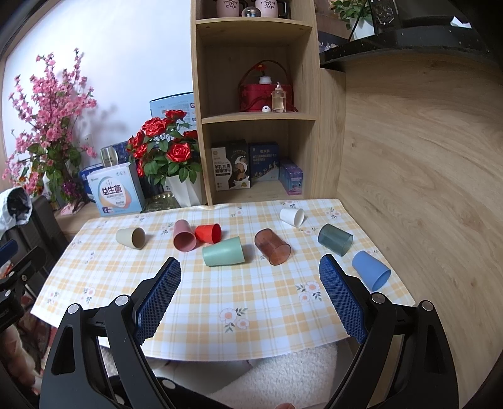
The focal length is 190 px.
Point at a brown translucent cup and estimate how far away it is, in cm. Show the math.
Position in the image: (273, 247)
Edges: (260, 230), (285, 261)
Apparent span = √((285 − 260)² + (261 − 230)²) = 40 px
Real span ≈ 10.9 cm
Distance = focal length × real span ÷ apparent span = 190 × 10.9 ÷ 40 = 51.8 cm
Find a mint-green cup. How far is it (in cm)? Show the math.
Position in the image: (228, 252)
Edges: (219, 242), (225, 265)
Apparent span = √((225 − 219)² + (265 − 242)²) = 24 px
Real span ≈ 6.3 cm
Distance = focal length × real span ÷ apparent span = 190 × 6.3 ÷ 24 = 49.9 cm
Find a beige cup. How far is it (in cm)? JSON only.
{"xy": [131, 238], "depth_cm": 53.6}
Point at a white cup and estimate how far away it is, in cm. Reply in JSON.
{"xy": [292, 216], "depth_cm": 63.1}
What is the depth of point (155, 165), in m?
0.585
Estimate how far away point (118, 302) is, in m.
0.066
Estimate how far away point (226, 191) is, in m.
0.962
